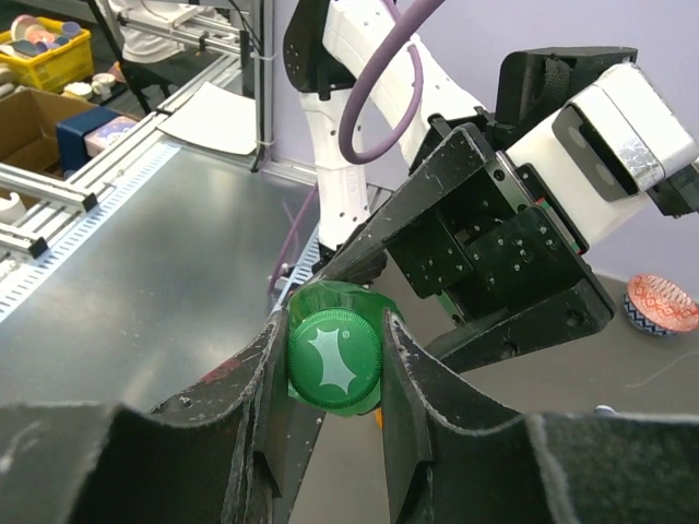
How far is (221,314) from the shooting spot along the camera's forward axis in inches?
25.37

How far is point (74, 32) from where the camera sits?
231.9 centimetres

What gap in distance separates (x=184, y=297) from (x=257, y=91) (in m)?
0.405

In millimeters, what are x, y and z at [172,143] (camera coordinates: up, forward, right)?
(257, 898, -374)

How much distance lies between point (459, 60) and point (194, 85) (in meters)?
0.675

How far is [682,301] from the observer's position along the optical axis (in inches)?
28.59

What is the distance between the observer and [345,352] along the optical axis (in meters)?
0.107

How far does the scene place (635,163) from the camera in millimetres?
145

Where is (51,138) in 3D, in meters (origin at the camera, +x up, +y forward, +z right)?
(0.494, 1.637, -1.151)

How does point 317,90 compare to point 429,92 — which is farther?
point 317,90

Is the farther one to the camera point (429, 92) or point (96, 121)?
point (96, 121)

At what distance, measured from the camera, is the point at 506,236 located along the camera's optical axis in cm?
20.3

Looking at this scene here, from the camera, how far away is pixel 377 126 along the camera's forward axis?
78.4 centimetres

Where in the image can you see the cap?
(333, 361)

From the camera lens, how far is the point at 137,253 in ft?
2.294

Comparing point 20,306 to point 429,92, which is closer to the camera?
point 429,92

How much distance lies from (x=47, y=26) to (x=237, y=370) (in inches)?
120.20

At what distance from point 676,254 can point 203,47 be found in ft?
4.090
